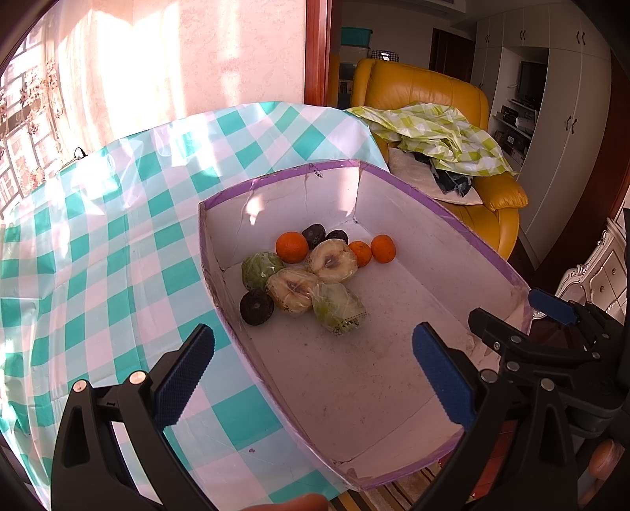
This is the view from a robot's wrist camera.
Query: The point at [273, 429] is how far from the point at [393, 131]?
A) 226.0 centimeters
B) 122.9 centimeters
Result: B) 122.9 centimeters
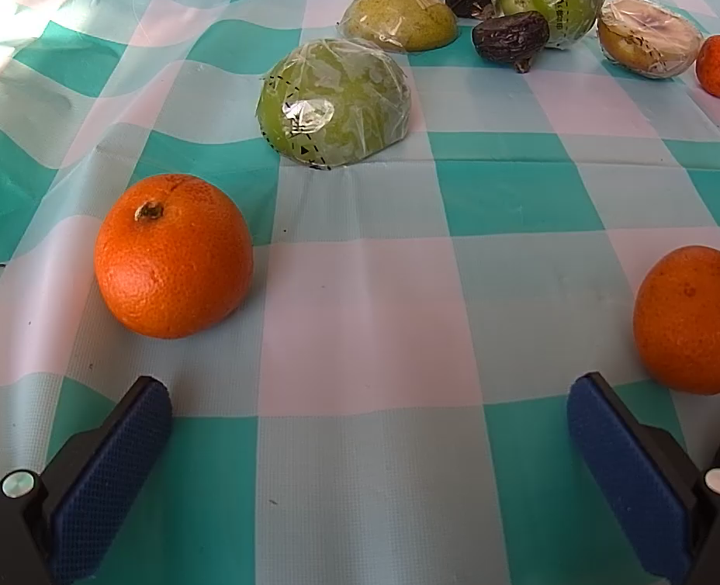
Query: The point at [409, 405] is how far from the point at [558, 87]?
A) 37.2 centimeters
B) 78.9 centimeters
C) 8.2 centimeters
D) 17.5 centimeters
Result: D) 17.5 centimeters
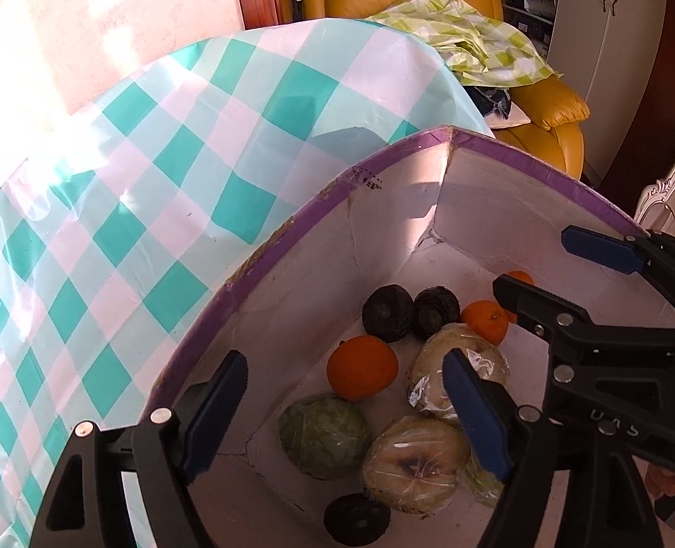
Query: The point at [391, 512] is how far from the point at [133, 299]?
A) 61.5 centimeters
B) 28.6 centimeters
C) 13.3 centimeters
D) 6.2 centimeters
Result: B) 28.6 centimeters
